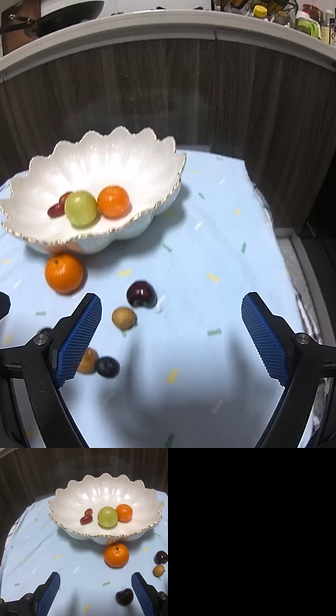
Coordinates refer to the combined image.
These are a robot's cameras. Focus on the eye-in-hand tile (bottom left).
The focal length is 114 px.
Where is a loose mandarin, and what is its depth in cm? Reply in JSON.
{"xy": [116, 555], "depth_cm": 19.8}
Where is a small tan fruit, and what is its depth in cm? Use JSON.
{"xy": [158, 570], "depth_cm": 18.5}
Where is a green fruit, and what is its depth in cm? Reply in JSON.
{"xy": [107, 516], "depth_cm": 24.8}
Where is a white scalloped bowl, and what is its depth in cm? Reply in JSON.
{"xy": [78, 505], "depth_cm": 33.3}
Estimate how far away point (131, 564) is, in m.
0.218
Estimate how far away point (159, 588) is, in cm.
17.9
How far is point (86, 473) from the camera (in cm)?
47.4
